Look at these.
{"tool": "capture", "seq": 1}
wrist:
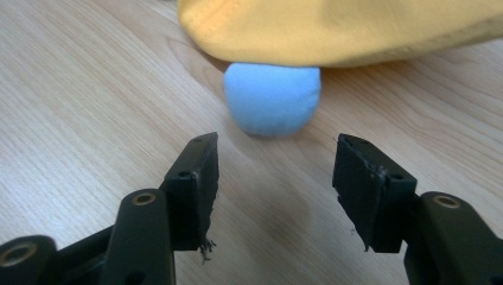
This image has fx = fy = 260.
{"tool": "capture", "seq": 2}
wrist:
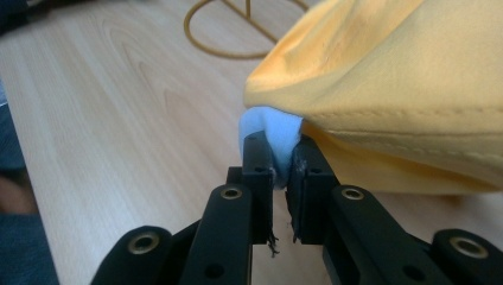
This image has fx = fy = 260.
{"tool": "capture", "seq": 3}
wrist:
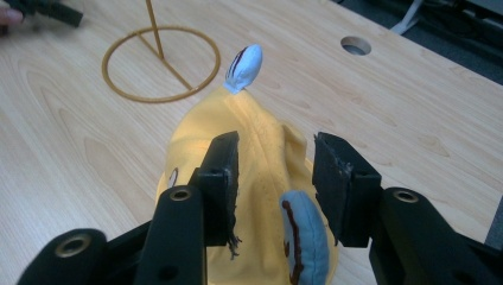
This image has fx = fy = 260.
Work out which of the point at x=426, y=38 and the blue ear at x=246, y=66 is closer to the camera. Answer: blue ear at x=246, y=66
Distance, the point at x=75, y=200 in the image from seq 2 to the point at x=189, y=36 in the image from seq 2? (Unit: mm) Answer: 211
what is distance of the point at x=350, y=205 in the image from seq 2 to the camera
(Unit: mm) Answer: 67
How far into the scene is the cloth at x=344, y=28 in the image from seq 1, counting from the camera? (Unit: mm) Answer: 97
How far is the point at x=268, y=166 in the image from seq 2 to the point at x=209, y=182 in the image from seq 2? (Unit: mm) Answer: 116
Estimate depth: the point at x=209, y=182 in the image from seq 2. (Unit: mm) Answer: 190
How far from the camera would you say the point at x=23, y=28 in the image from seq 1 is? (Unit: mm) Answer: 148
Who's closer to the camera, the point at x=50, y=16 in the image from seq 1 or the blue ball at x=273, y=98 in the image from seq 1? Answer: blue ball at x=273, y=98 in the image from seq 1
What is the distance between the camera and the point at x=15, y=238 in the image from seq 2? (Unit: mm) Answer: 173
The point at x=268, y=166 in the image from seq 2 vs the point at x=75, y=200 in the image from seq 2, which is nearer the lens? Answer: point at x=268, y=166 in the image from seq 2
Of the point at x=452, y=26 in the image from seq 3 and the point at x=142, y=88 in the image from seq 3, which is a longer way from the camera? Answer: point at x=452, y=26 in the image from seq 3
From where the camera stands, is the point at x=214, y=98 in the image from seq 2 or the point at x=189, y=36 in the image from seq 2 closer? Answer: point at x=214, y=98 in the image from seq 2
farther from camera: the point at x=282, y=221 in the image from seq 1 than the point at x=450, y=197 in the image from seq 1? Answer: Yes
